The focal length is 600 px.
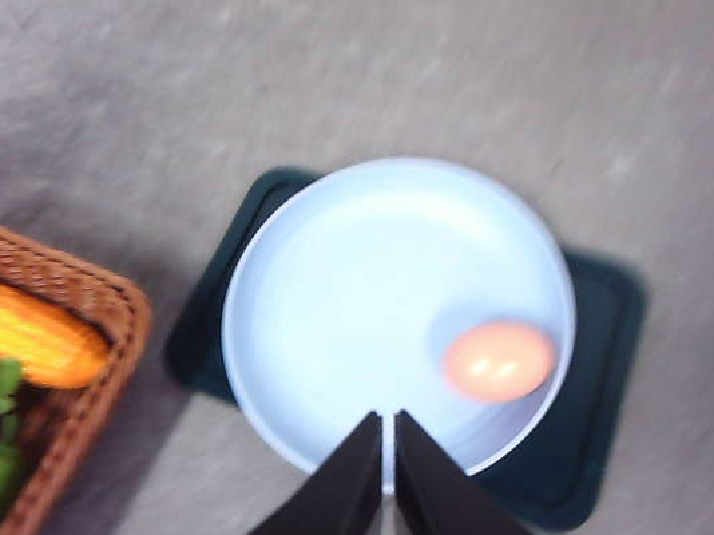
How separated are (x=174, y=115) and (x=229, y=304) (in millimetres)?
189

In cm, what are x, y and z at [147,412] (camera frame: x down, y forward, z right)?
(8.8, 37.3, -12.7)

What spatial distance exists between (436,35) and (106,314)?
314mm

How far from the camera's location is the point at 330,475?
93mm

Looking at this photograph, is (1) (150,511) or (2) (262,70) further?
(2) (262,70)

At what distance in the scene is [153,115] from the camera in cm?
47.3

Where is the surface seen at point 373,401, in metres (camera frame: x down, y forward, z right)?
(0.079, 0.352, 0.010)

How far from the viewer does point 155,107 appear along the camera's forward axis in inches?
18.74

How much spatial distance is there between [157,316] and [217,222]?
75 millimetres

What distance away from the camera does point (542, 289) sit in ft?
1.144

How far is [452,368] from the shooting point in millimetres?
328

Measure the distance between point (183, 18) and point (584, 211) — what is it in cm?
35.8

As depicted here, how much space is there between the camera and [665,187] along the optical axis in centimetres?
39.2

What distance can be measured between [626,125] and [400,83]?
164mm

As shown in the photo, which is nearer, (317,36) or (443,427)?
(443,427)

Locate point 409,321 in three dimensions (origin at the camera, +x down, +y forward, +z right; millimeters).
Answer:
(33, 368, 32)

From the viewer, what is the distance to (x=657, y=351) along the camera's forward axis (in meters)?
0.348

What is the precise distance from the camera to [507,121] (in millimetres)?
430

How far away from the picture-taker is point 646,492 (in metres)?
0.317

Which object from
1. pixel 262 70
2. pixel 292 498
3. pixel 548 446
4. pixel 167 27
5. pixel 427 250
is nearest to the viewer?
pixel 292 498

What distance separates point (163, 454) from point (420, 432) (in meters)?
0.292

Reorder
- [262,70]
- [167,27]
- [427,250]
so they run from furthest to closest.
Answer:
1. [167,27]
2. [262,70]
3. [427,250]

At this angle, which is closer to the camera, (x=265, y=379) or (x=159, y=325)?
(x=265, y=379)
